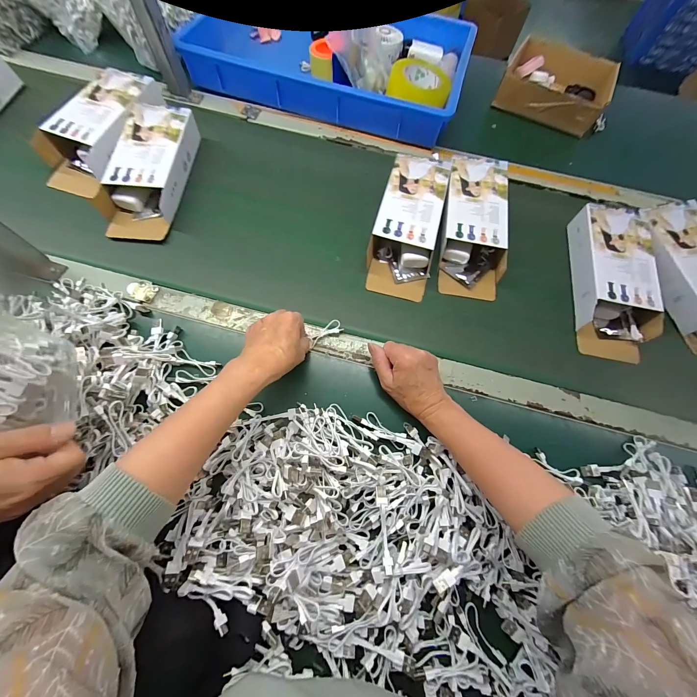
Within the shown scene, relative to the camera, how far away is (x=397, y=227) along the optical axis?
46.6 centimetres

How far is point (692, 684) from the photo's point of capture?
0.162m

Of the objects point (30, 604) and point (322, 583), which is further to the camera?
point (322, 583)

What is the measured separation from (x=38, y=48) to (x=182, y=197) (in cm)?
54.3

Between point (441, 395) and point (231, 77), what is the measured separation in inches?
27.48

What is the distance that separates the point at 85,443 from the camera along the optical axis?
1.075 ft

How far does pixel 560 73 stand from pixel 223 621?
1.184 m

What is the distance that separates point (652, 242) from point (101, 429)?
32.30 inches

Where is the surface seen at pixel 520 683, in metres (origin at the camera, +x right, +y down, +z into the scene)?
(0.180, 0.350, 0.311)

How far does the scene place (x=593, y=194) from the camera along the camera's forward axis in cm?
56.8

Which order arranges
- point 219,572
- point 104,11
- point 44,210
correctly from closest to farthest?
point 219,572 < point 44,210 < point 104,11

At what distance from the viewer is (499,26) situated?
63.42 inches

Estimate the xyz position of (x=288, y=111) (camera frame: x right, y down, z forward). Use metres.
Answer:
(-0.118, -0.471, 0.591)

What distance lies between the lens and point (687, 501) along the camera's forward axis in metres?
0.336

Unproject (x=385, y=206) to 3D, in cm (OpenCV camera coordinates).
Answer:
(6.1, -23.0, 48.0)

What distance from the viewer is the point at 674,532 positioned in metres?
0.317

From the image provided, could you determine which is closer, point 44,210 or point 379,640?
point 379,640

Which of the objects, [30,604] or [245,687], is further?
[245,687]

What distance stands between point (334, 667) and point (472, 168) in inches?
27.96

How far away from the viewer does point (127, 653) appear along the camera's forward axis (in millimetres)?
205

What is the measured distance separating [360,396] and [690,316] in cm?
52.4

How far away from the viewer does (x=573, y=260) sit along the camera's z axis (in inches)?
19.92

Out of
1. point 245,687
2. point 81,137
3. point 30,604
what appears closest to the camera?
point 30,604
